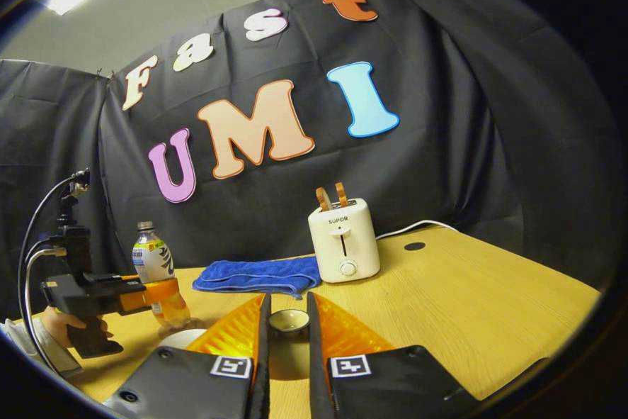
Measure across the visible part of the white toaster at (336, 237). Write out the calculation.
Actual size ~ 12.1 cm
Opposite edges: (313, 243), (373, 230)
Size in the image = sqrt((373 - 313)**2 + (243 - 230)**2) = 61 px
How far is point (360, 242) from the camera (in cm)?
40.7
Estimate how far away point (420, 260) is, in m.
0.416
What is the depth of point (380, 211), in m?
0.646
